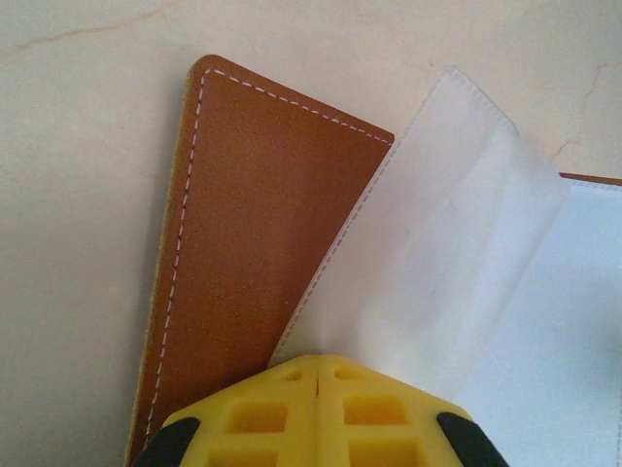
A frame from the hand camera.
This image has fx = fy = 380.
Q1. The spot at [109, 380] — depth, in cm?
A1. Around 7.3 centimetres

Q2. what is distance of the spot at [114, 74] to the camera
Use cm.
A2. Around 7.3 centimetres

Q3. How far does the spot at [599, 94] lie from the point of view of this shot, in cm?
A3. Around 18.7 centimetres

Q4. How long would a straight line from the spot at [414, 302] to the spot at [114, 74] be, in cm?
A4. Around 9.6 centimetres

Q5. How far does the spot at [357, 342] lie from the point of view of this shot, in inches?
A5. Around 4.1 inches

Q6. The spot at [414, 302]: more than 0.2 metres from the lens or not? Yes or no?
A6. No

